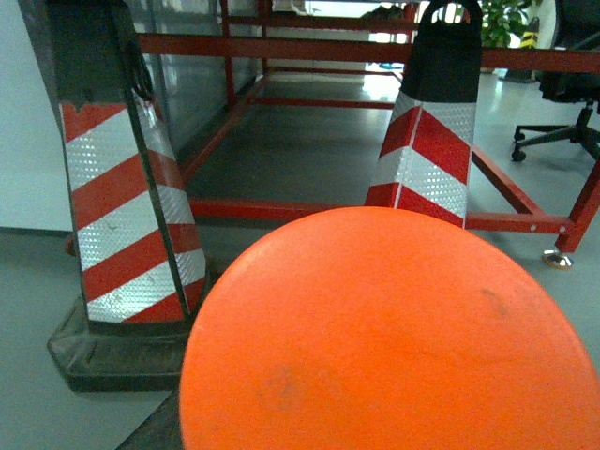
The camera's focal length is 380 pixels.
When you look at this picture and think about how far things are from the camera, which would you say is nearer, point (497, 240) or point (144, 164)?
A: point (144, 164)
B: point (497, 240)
A

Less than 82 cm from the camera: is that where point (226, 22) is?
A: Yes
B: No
B

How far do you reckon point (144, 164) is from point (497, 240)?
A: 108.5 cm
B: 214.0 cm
A

